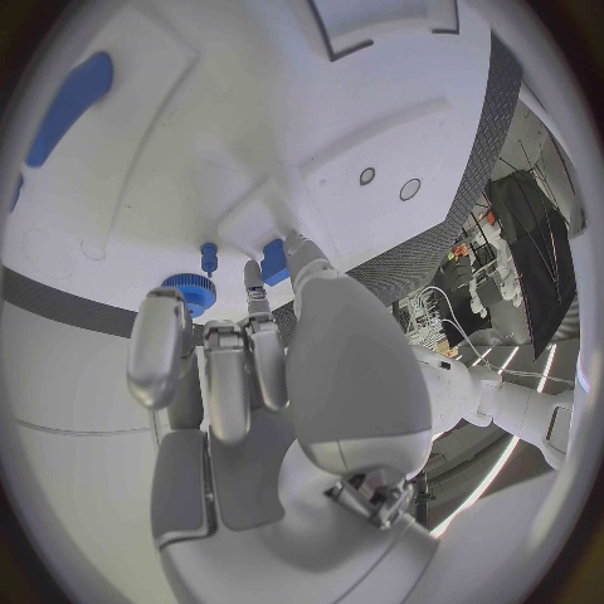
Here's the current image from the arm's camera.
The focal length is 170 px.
Q1. Give me the range from the camera to the blue gear at column 190, row 293.
A1. About 15.3 cm.

Q2. I want to know how far the point at column 400, row 257 is from the camera.
A2. About 26.2 cm.

Q3. Can you tell how far the point at column 341, row 253 is from the camera?
A3. About 18.8 cm.

Q4. How far away from the viewer does the little blue peg at column 210, row 256 sit?
A4. About 12.5 cm.

